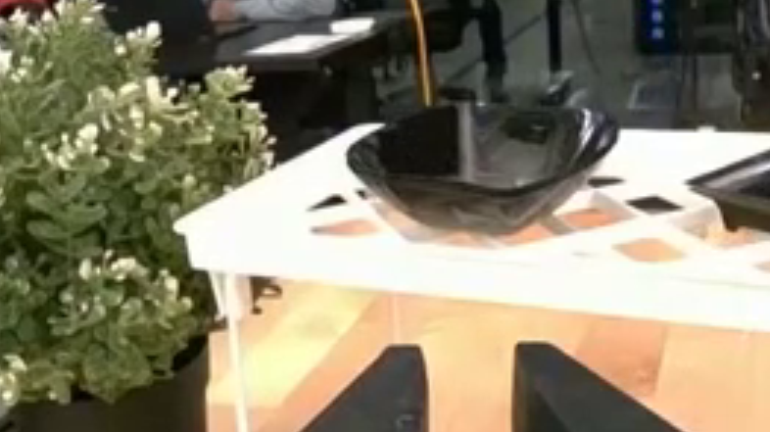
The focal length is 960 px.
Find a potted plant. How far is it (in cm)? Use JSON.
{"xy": [7, 286], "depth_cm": 31.2}
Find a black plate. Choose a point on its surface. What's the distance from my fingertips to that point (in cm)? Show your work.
Where the fingertips would meet: at (473, 391), depth: about 11.0 cm
Black plate: at (445, 174), depth: about 30.2 cm
Ahead = object depth - fingertip depth = 30.2 - 11.0 = 19.2 cm
Right of the fingertips: about 0.9 cm
Down from the fingertips: about -3.5 cm
Straight-line distance = sqrt(ahead^2 + right^2 + down^2) = sqrt(19.2^2 + 0.9^2 + (-3.5)^2) = 19.5 cm
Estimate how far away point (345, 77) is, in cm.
241.7
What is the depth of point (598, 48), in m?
3.376
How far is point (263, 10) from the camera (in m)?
2.697
